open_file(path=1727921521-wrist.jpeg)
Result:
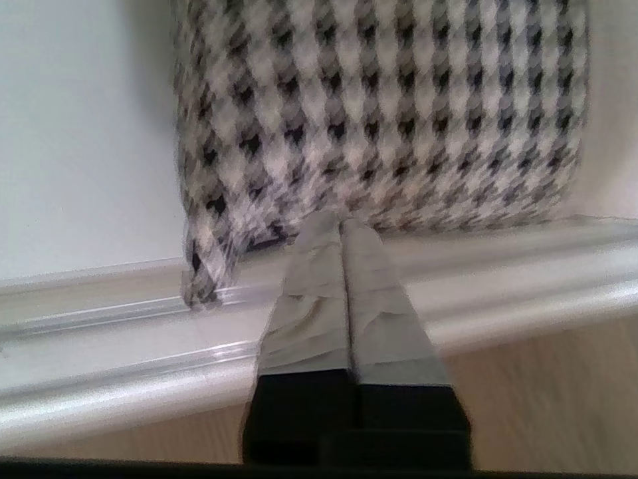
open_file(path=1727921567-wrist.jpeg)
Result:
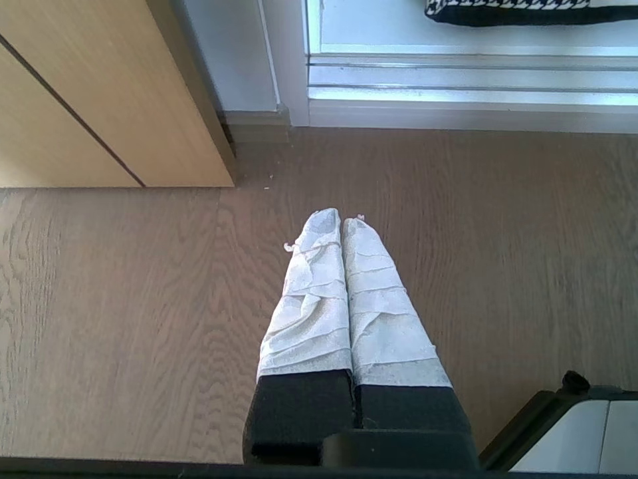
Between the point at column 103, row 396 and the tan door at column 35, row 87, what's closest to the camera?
The nearer one is the tan door at column 35, row 87.

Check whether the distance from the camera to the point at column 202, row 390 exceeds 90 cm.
no

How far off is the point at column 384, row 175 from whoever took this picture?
74.1 cm or so.

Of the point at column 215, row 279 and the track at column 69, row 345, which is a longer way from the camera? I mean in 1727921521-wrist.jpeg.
The track at column 69, row 345 is the farther one.

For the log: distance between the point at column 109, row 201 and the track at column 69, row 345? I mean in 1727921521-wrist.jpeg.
Somewhere around 10.0 cm.

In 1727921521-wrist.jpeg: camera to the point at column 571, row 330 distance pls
Approximately 52.5 cm.

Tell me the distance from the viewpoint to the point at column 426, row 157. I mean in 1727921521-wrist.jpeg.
It's 22.8 cm away.

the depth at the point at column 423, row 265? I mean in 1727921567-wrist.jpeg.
69.4 cm or so.

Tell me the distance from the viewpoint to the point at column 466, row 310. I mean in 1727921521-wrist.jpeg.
Close to 39.0 cm.

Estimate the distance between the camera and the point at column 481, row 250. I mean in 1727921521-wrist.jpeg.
Maybe 40.2 cm.

